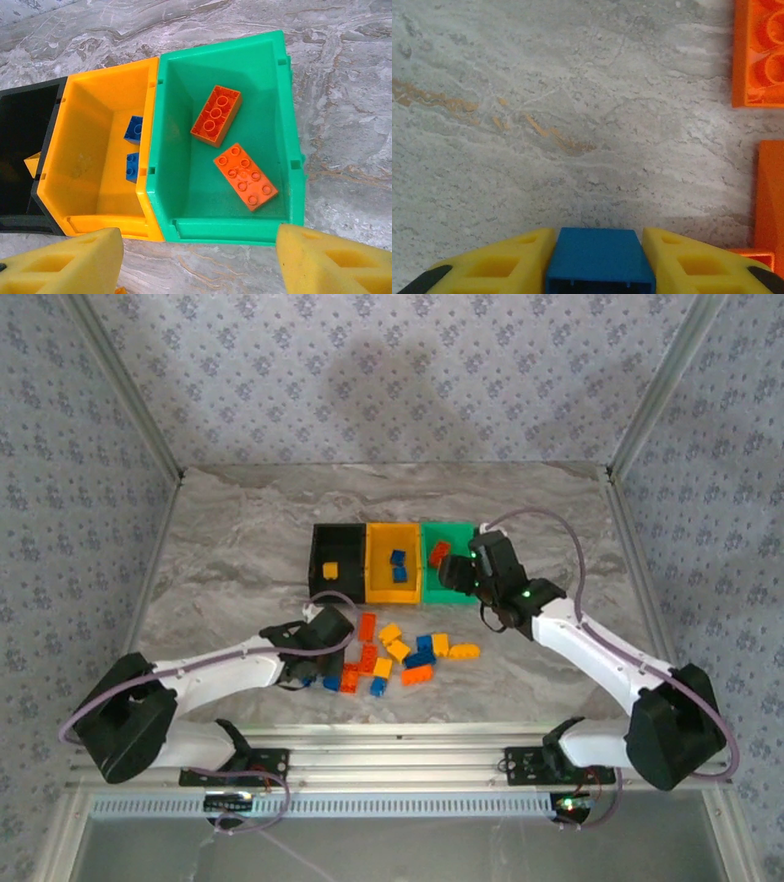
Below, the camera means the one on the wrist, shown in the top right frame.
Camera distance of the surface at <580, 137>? 112 mm.
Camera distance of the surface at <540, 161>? 113 mm.
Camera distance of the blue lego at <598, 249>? 86 mm.
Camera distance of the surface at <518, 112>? 112 mm.
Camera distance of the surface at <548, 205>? 113 mm.
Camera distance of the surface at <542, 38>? 110 mm.
